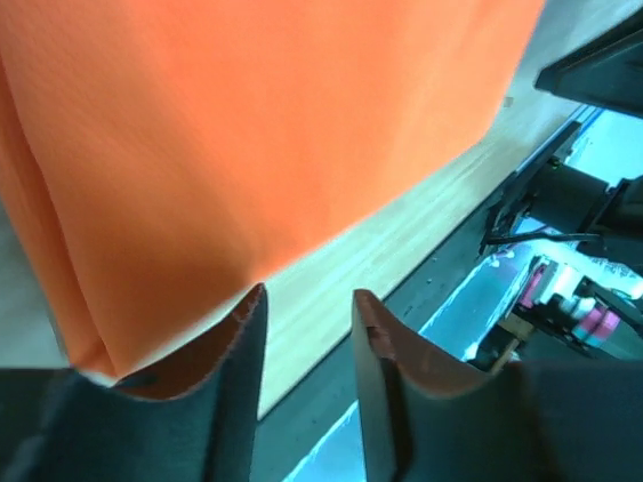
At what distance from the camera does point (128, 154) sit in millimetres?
94

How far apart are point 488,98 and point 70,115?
202mm

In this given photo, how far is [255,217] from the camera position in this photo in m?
0.14

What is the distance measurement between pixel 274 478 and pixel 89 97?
0.29 m

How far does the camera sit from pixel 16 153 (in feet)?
0.26

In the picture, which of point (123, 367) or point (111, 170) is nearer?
point (111, 170)

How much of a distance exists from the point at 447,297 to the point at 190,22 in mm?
390

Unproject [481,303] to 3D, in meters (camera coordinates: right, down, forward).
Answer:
(0.227, 0.088, 0.634)

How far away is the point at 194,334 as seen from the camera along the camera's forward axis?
0.14m

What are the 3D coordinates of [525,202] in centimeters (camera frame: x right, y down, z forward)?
(20.3, -3.8, 44.2)

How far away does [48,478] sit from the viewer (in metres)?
0.04

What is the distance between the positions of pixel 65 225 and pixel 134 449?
0.06m

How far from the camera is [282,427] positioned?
0.27m

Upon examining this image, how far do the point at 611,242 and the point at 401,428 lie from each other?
403mm

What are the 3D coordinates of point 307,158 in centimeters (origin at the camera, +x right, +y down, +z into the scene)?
(-0.4, -2.6, 14.1)

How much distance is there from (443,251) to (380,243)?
11.9 cm

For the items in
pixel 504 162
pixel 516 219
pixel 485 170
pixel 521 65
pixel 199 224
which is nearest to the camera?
pixel 199 224

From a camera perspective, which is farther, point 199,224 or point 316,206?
point 316,206

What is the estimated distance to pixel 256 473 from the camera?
0.27m

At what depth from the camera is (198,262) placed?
5.05 inches

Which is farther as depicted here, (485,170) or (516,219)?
(516,219)

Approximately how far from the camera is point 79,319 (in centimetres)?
11.3

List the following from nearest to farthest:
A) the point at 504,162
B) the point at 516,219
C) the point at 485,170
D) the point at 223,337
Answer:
the point at 223,337
the point at 485,170
the point at 504,162
the point at 516,219
